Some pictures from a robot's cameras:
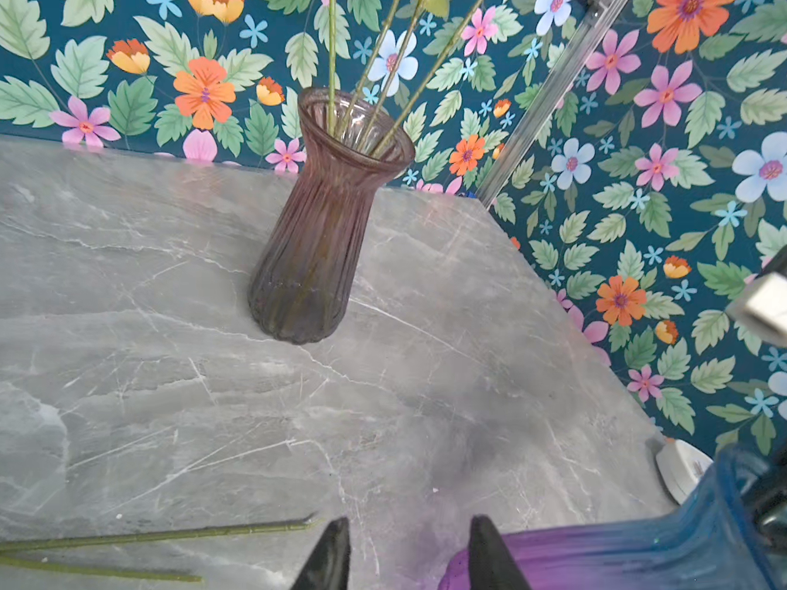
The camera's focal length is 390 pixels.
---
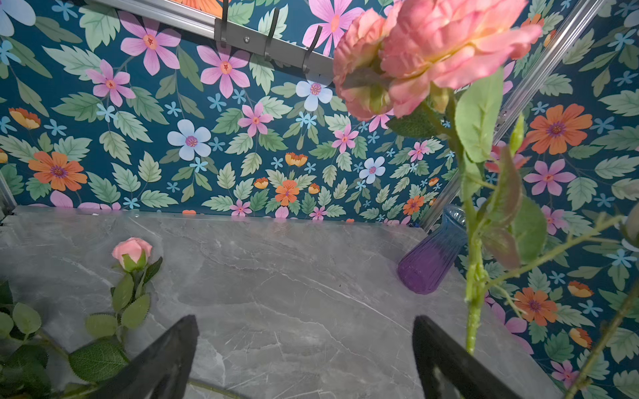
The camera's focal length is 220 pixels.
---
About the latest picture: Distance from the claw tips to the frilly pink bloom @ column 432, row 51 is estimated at 14.1 cm.
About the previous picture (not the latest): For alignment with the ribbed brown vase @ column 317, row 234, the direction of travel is left.
